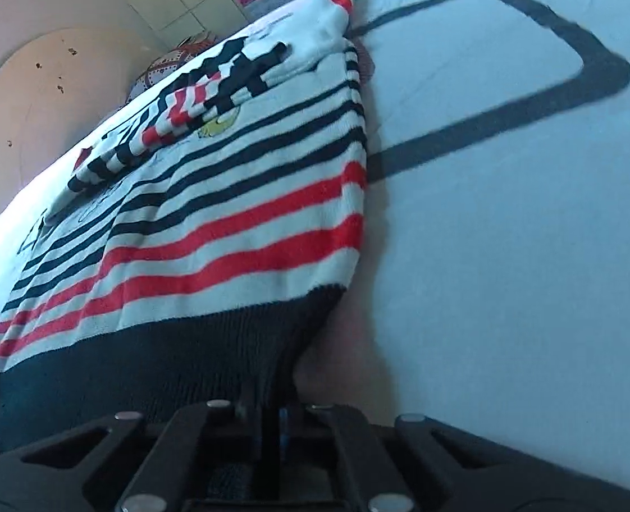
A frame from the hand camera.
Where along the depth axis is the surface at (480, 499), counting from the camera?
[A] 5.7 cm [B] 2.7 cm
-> [A] 5.7 cm
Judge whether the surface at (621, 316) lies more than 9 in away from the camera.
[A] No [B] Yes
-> [A] No
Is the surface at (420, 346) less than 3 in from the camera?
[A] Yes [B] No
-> [B] No
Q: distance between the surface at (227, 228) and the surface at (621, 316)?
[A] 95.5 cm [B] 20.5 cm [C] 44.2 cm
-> [B] 20.5 cm
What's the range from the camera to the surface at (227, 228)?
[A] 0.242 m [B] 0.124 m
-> [A] 0.242 m
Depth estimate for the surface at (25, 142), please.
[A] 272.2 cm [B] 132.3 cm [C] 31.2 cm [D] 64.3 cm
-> [B] 132.3 cm
